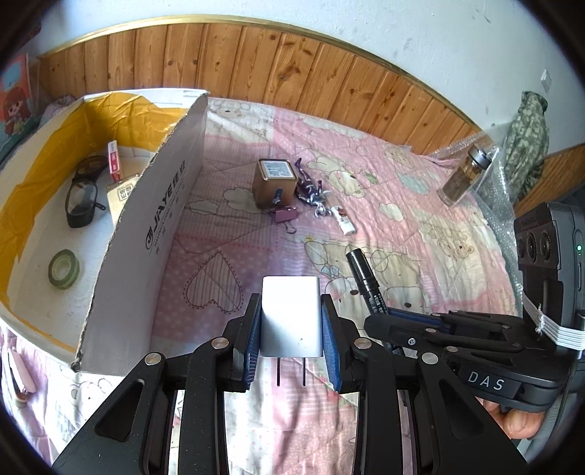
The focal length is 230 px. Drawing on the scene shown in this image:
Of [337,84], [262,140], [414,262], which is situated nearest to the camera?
[414,262]

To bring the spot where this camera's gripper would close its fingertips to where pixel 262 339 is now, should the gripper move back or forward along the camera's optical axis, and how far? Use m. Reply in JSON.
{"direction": "back", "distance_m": 0.030}

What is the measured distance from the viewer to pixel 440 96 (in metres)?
0.455

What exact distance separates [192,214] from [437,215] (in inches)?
19.45

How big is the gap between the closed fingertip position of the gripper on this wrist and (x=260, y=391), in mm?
109

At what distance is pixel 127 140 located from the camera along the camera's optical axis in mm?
260

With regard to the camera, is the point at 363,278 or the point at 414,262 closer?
the point at 363,278

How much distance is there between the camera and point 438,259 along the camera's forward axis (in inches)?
13.58

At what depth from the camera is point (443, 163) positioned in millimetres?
633

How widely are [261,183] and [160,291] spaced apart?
0.170 m

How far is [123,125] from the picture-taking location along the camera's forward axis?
9.30 inches

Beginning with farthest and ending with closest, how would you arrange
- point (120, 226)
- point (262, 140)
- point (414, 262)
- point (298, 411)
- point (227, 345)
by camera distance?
1. point (262, 140)
2. point (414, 262)
3. point (298, 411)
4. point (120, 226)
5. point (227, 345)

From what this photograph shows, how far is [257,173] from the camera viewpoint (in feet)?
0.932

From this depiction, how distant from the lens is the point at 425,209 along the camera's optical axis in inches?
16.90

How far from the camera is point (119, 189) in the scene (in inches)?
8.53

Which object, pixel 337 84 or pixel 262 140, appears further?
pixel 337 84

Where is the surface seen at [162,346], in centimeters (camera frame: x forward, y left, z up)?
(16.8, 11.7, -9.6)

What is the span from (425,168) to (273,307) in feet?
2.255

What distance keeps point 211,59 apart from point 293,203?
0.423m

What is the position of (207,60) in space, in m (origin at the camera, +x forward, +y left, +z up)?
(0.379, 0.194, 0.428)

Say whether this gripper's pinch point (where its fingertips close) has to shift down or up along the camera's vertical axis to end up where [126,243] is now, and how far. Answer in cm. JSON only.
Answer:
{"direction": "up", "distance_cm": 3.4}

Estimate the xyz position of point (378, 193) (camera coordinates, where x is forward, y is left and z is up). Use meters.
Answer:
(0.399, -0.170, 0.092)

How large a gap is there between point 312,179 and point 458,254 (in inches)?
13.46

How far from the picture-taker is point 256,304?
10.5 cm

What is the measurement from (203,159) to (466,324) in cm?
39.0

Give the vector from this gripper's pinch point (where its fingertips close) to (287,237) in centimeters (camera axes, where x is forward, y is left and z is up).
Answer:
(15.0, 0.2, 4.1)
